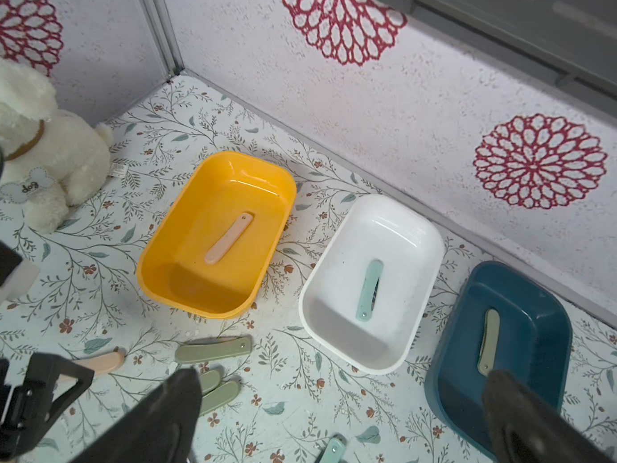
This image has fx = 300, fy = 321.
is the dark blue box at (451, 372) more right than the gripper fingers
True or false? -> True
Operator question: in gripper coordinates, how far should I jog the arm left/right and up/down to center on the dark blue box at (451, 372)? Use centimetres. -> Move the gripper 16.5 cm right and 31.3 cm down.
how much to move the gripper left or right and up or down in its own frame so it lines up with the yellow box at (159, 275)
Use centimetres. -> In the gripper's own frame, pointing the fingers straight at the yellow box at (159, 275) calls for a shift of 27.1 cm left and 17.9 cm down.
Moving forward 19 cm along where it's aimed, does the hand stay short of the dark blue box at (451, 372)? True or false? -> True
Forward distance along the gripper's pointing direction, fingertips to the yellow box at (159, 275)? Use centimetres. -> I'd say 29.2 cm.
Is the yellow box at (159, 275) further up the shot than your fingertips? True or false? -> True.
